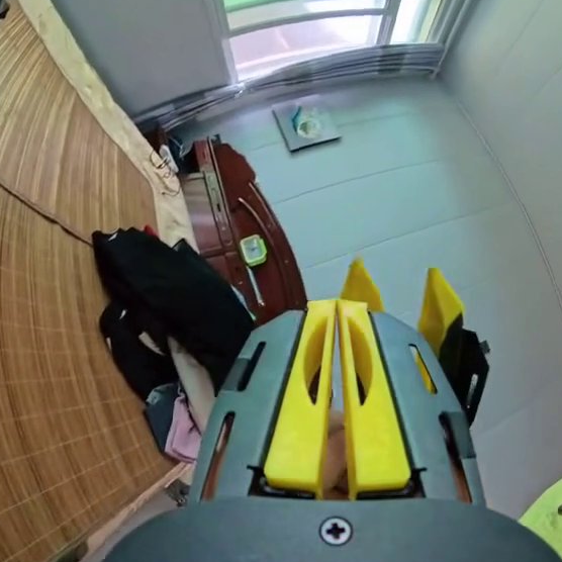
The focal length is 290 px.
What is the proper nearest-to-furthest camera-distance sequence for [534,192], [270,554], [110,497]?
[270,554] < [110,497] < [534,192]

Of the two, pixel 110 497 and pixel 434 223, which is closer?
pixel 110 497

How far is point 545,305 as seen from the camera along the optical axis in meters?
1.83

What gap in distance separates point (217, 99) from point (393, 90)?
1895mm

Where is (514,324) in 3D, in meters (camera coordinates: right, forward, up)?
(1.946, 1.842, -0.334)

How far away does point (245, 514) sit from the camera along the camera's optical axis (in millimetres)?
47

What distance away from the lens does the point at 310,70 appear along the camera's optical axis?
2471 mm

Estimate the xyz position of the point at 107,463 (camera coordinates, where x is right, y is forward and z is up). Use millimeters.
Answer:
(-410, 502, -386)

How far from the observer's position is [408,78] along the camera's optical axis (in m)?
2.72

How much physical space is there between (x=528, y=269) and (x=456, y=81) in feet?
7.43

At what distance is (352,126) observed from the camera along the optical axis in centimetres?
257.8

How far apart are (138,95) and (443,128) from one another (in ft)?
9.77

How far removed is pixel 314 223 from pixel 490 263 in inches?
62.72

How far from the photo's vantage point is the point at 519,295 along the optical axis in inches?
75.35

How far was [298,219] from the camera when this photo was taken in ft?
7.78

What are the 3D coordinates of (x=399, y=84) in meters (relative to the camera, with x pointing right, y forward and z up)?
(1.254, 2.703, 2.329)

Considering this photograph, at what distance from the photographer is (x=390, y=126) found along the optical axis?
2.55 m

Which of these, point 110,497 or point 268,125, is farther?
point 268,125

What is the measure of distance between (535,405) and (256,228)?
2779mm

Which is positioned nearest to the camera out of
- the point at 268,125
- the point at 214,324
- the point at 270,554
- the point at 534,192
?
the point at 270,554

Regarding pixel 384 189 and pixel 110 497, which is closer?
pixel 110 497

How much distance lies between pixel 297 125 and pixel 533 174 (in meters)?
2.29

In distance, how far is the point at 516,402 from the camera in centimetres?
164.0
